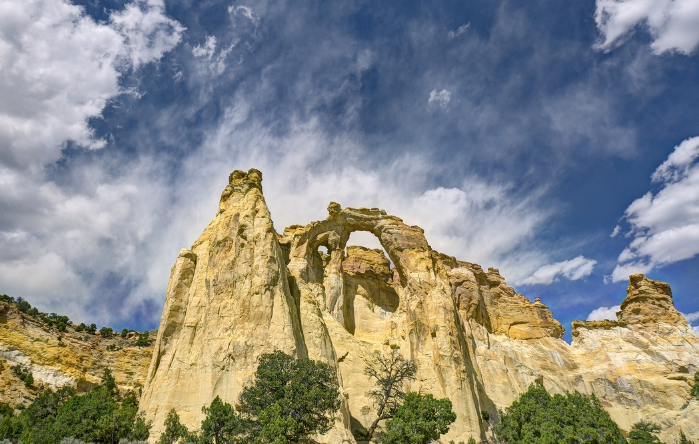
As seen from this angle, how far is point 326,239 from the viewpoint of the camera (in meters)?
48.1

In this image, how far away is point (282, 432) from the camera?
17.9 meters

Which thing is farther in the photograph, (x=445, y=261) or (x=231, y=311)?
(x=445, y=261)

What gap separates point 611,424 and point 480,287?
34.9 meters

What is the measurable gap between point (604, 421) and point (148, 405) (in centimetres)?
2792

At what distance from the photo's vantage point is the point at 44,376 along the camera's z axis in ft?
107

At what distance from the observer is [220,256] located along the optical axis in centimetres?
3305

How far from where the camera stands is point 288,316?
29906 millimetres

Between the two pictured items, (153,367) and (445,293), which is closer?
(153,367)

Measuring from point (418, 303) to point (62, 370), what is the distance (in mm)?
33905

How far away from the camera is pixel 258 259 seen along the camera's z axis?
32465 millimetres

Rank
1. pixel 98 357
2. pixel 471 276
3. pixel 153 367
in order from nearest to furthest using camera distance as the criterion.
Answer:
pixel 153 367 → pixel 98 357 → pixel 471 276

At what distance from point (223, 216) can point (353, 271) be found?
21.1 meters

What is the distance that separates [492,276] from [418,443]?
38.4m

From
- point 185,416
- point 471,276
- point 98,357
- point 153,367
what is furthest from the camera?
point 471,276

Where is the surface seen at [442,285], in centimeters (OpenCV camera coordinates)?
(987, 699, 4228)

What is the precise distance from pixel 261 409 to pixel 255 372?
5.30m

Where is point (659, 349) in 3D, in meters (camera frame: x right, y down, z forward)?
(35.91, 14.93, 46.71)

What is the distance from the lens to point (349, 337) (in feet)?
127

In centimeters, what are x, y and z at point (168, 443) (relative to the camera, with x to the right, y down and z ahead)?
(-956, 1171, 2000)

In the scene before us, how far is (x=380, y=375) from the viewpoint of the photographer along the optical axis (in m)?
36.4

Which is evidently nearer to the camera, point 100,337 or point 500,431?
point 500,431

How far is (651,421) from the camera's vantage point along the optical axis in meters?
41.4
